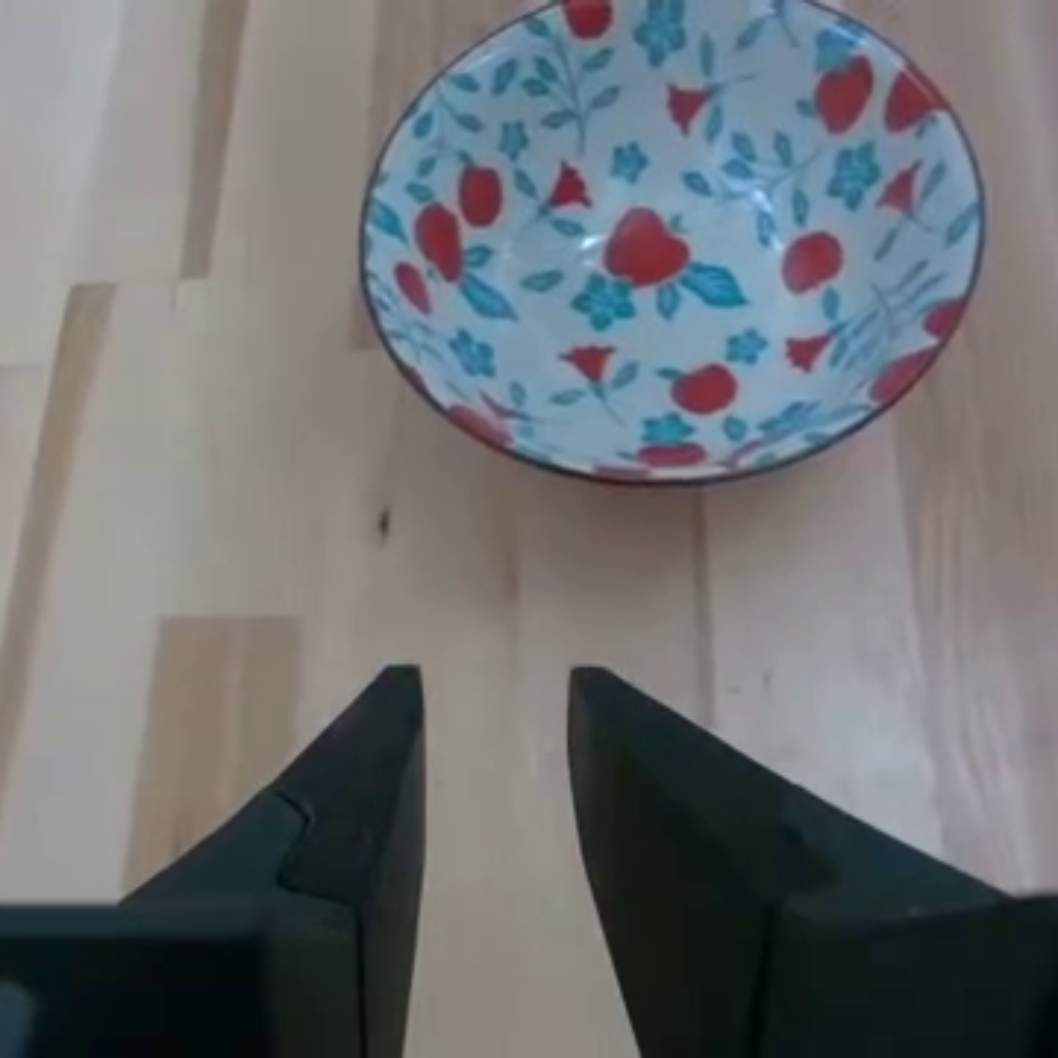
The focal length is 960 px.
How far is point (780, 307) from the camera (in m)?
0.222
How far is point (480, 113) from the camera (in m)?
0.218
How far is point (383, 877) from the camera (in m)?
0.067
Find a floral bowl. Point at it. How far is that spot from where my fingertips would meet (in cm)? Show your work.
Where the fingertips would meet: at (494, 697), depth ≈ 10.9 cm
Floral bowl: at (671, 224), depth ≈ 23.7 cm
Forward = object depth − fingertip depth = 23.7 − 10.9 = 12.8 cm
Right of the fingertips ≈ 5.7 cm
Down from the fingertips ≈ -9.5 cm
Distance = √(forward² + right² + down²) = √(12.8² + 5.7² + (-9.5)²) = 16.9 cm
